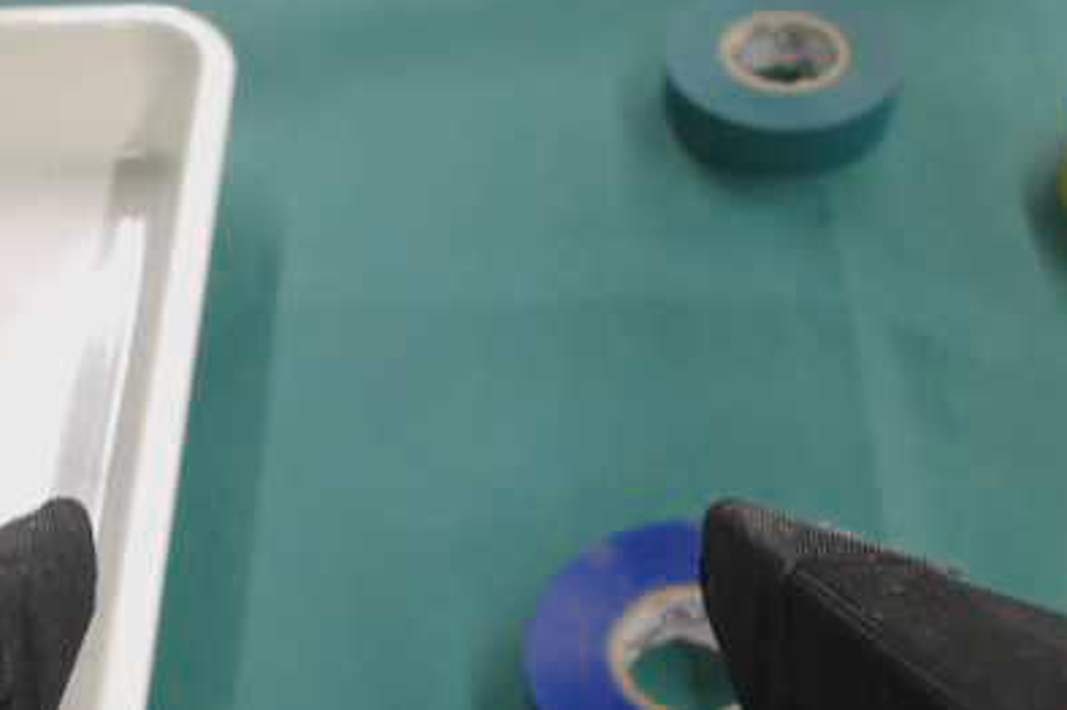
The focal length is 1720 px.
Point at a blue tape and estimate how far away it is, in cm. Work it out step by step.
Pixel: (740, 123)
Endpoints: (667, 81), (897, 81)
Apparent size = 897 − 667 = 230 px
Real size ≈ 6.7 cm
Depth = focal length × real size / apparent size = 1720 × 6.7 / 230 = 50.1 cm
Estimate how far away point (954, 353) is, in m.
0.465
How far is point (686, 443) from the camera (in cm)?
45.2
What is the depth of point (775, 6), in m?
0.537
